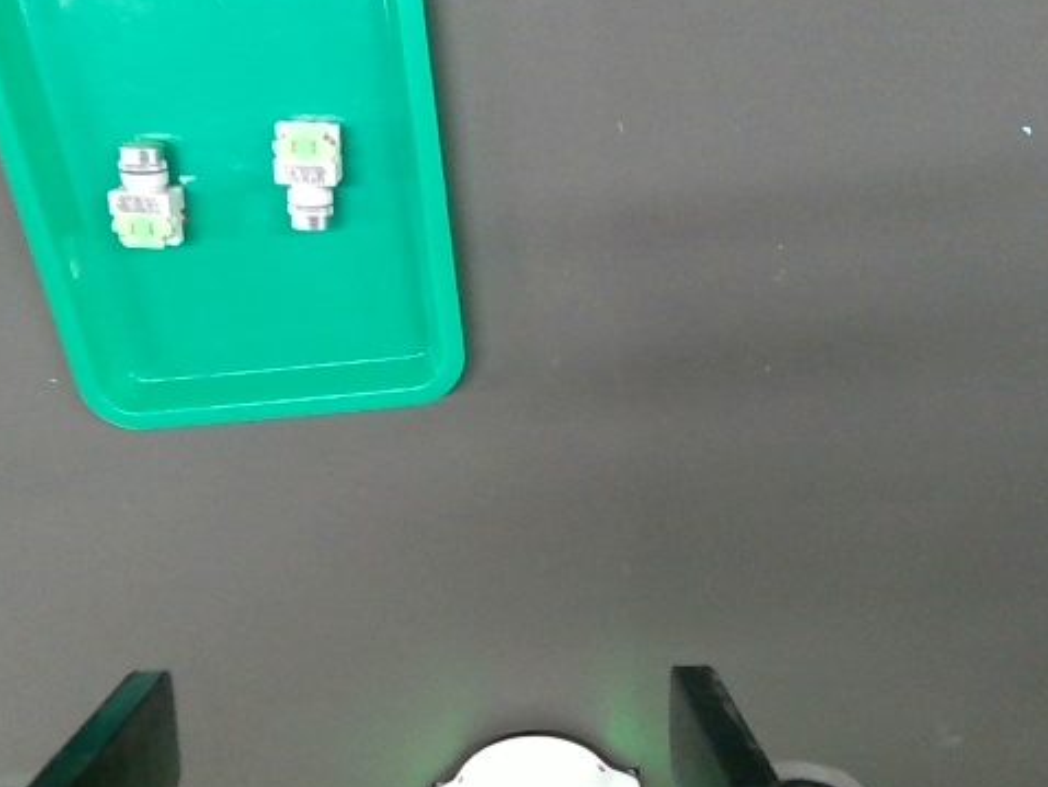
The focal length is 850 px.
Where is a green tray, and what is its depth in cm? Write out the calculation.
Position in the image: (213, 20)
Opposite edges: (4, 162), (437, 108)
Span in pixels = sqrt((437 - 4)^2 + (162 - 108)^2) = 436 px
Physical span: about 26.3 cm
Distance from the camera = focal length * physical span / span in pixels = 850 * 26.3 / 436 = 51.3 cm
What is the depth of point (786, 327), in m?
0.578
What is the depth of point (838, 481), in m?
0.628
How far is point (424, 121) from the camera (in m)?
0.496
